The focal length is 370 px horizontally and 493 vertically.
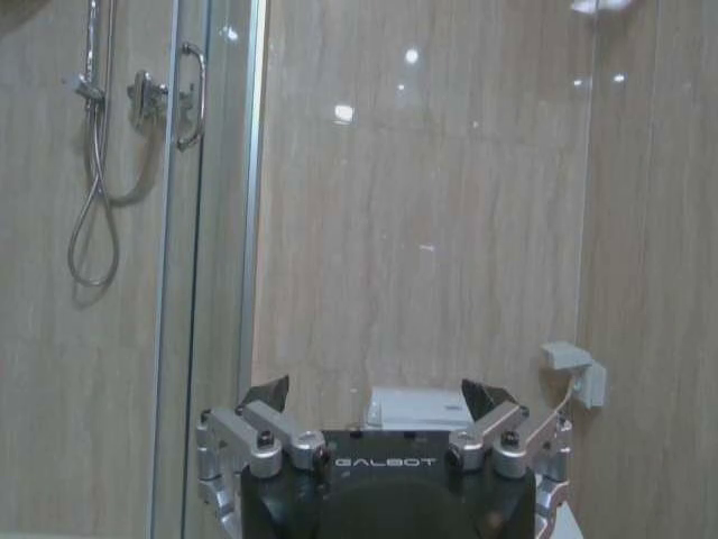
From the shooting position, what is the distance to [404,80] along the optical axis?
116.7 cm

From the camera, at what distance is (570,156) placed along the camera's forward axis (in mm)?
1193

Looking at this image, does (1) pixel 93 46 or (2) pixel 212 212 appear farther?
(1) pixel 93 46

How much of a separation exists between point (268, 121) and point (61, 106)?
64.4cm

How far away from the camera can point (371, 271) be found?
1148 millimetres

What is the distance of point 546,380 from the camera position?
1169 millimetres

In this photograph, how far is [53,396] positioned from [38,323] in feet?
0.559

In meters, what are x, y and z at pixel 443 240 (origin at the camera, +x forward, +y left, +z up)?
(1.172, -0.271, 0.076)

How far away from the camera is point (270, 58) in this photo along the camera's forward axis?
3.767 ft

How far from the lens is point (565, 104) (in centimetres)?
119.2

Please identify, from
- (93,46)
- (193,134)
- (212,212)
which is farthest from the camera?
(93,46)

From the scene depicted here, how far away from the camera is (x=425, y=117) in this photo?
3.843 feet

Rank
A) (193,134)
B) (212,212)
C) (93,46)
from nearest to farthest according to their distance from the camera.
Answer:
(193,134) → (212,212) → (93,46)

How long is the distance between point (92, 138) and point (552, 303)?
150.8cm

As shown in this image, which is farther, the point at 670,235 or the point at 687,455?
the point at 670,235

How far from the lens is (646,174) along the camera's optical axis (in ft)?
3.122

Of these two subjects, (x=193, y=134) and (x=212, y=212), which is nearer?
(x=193, y=134)

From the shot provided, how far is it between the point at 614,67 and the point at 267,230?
1137mm

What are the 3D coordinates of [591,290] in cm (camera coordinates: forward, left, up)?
(114.3, -74.3, -4.4)

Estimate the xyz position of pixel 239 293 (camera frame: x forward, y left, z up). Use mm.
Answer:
(1080, 361, -48)

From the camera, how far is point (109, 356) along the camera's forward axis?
3.638 feet

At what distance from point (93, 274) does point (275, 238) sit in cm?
56.5

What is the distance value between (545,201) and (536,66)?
0.336 m
